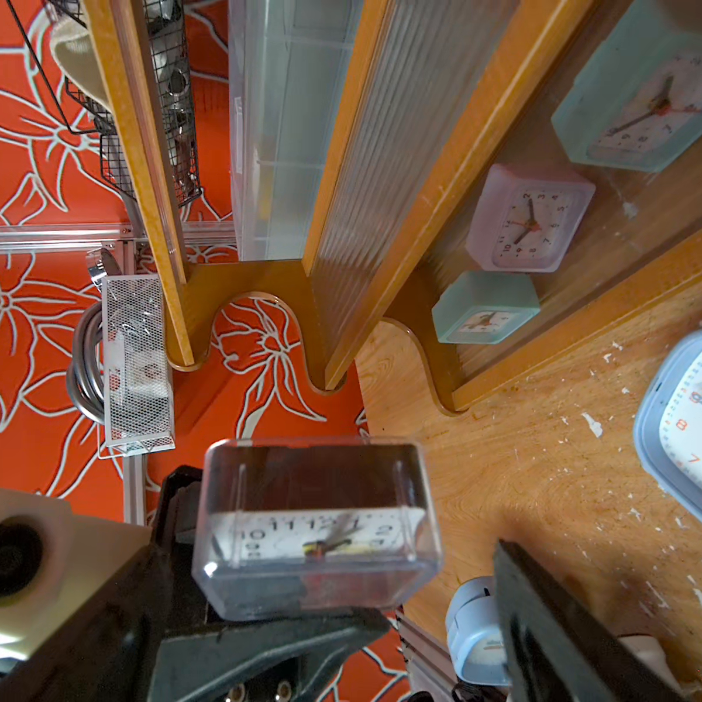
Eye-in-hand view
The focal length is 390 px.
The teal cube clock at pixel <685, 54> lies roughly 0.23 m from the fingertips.
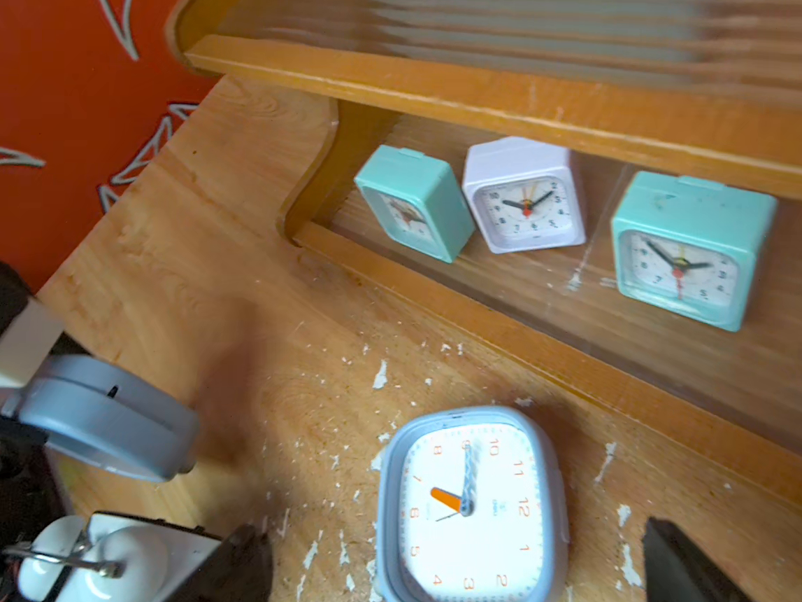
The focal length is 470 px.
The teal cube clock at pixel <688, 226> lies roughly 0.16 m from the fingertips.
